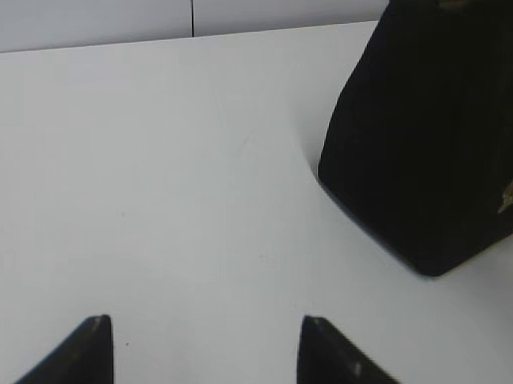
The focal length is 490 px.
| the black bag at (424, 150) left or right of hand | right |
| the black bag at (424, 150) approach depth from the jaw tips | 0.227 m |
